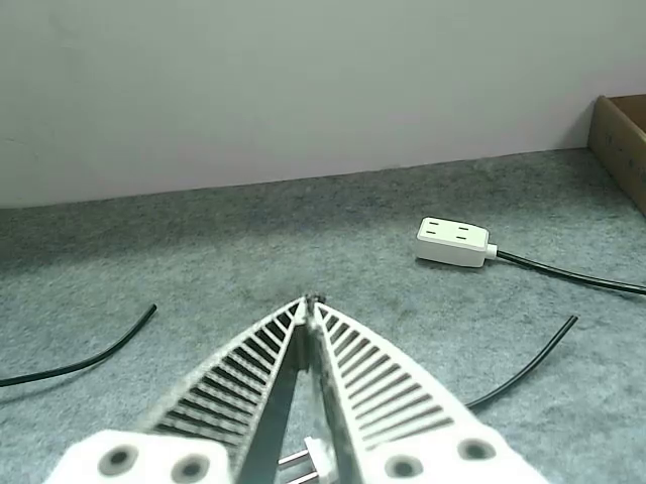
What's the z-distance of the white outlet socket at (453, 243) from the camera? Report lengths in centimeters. 32.3cm
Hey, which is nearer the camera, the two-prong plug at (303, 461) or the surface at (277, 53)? The two-prong plug at (303, 461)
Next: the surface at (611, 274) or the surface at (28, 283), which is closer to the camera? The surface at (611, 274)
